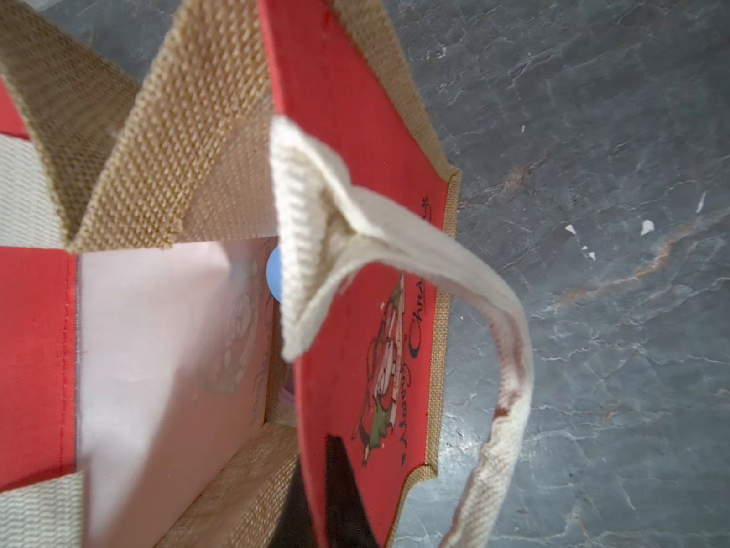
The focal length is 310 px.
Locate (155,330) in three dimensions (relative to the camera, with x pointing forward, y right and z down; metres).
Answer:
(0.158, -0.117, 0.029)

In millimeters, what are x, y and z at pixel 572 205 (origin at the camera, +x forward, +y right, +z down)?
(268, 165, -51)

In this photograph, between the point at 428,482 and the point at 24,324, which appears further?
the point at 428,482

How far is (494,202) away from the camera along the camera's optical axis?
280 millimetres

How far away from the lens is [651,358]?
0.258 meters

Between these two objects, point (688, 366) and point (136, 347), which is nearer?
point (136, 347)

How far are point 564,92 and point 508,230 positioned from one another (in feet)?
0.362

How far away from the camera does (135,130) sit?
6.0 centimetres

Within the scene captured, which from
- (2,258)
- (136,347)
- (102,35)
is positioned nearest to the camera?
(2,258)

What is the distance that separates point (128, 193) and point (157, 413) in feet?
0.458

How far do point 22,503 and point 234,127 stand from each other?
0.525ft

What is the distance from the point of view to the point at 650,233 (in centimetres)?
25.9

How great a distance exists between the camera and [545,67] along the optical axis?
0.273 meters

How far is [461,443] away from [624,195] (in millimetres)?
228

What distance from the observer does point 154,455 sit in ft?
0.505

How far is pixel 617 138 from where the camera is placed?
26.3 centimetres

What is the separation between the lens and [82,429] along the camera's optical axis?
125 millimetres
